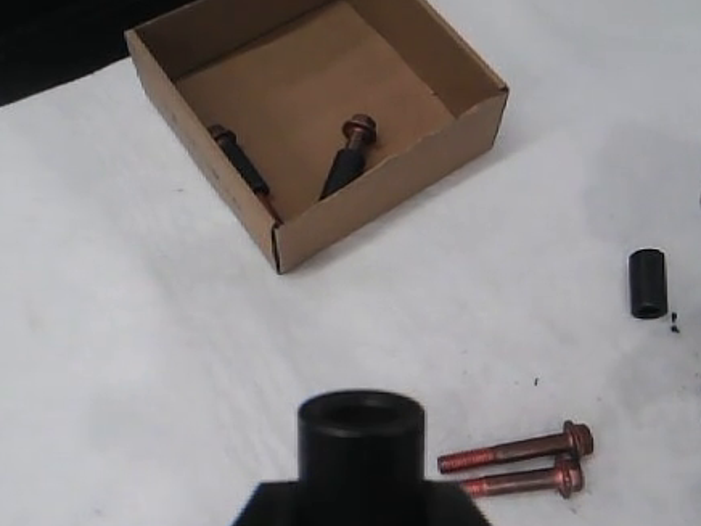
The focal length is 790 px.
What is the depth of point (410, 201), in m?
0.432
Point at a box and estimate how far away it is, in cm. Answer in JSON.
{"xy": [280, 55], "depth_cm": 47.1}
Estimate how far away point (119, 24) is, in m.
0.495
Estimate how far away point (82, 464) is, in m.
0.372
